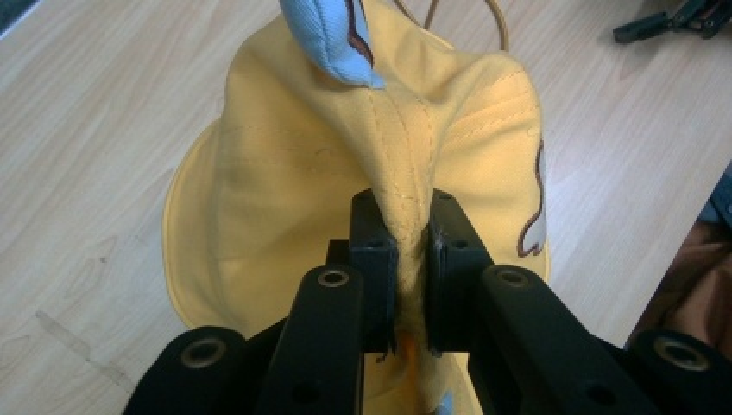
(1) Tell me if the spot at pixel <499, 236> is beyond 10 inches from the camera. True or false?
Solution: false
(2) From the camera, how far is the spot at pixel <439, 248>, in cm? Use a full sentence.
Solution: The estimated depth of the spot at pixel <439, 248> from the camera is 8.1 centimeters.
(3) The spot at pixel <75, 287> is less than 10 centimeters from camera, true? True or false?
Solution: false
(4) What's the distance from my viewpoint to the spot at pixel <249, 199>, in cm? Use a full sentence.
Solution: Relative to the camera, the spot at pixel <249, 199> sits at a depth of 13.9 centimeters.
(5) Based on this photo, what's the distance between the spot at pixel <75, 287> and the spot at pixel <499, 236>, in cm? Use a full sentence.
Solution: The direct distance between the spot at pixel <75, 287> and the spot at pixel <499, 236> works out to 33.5 centimeters.
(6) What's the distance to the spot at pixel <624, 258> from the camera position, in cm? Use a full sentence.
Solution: Measured from the camera, the spot at pixel <624, 258> is 33.2 centimeters away.
